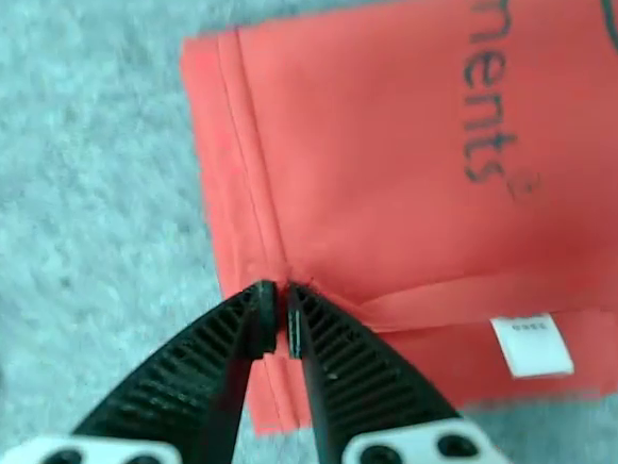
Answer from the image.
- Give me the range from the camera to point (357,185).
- 154 millimetres
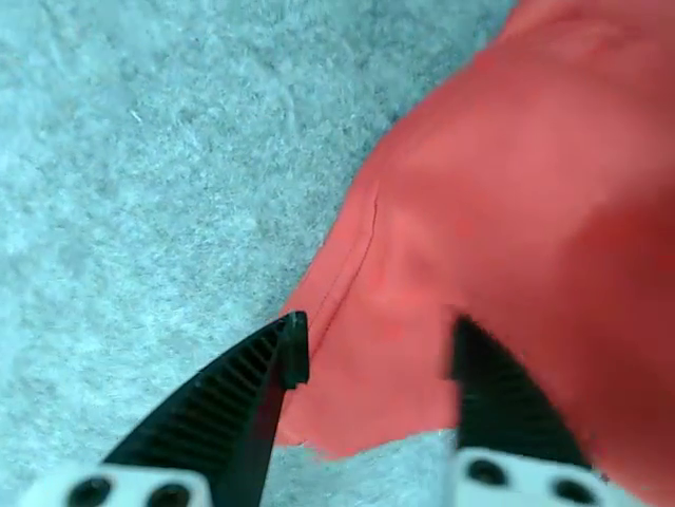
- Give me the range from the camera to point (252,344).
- 116 millimetres
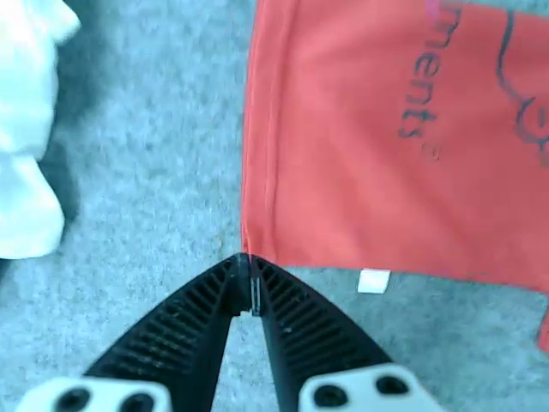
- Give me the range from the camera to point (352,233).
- 202 millimetres
